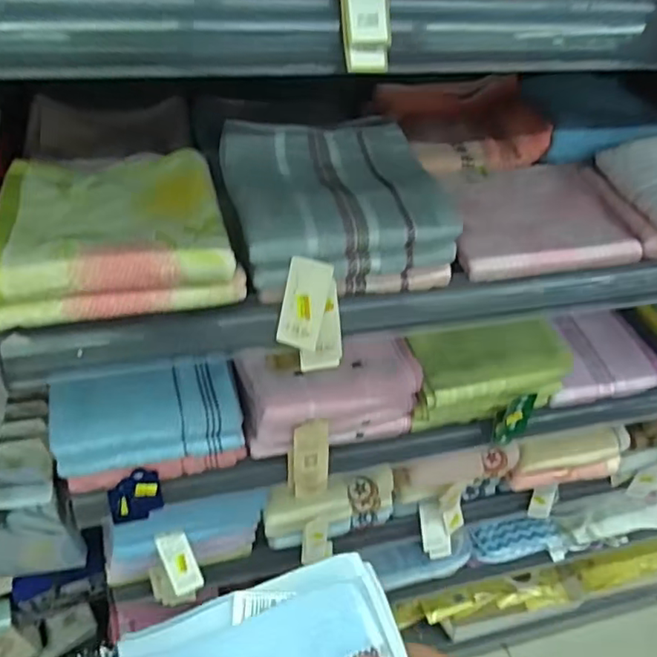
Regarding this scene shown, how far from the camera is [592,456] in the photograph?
36.12 inches

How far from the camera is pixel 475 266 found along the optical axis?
541 mm

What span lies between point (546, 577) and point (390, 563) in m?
0.594

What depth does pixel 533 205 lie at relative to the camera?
2.028 ft

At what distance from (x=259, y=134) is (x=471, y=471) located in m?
0.568

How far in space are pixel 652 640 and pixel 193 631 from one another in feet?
6.748

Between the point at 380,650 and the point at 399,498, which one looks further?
the point at 399,498

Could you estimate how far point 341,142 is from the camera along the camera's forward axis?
55.3 cm

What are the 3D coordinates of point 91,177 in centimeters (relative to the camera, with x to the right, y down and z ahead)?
(-21.4, -13.6, 51.8)

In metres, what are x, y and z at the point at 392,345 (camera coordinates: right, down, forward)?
(0.074, 0.020, 0.674)

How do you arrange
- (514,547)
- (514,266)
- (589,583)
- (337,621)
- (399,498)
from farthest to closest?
(589,583) → (514,547) → (399,498) → (514,266) → (337,621)

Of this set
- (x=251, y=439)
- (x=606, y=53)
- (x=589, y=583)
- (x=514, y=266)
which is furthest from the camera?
(x=589, y=583)

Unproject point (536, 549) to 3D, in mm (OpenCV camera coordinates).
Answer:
(428, 456, 1200)

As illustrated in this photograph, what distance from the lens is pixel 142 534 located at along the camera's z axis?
692mm

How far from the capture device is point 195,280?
17.40 inches

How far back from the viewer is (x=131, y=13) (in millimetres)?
317

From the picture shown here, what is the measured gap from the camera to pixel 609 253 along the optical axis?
584mm

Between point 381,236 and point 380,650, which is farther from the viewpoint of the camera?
point 381,236

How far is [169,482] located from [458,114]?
1.835 feet

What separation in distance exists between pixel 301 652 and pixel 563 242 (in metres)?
0.447

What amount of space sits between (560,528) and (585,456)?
14.36 inches

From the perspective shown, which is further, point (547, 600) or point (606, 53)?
point (547, 600)

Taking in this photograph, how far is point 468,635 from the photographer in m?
1.378
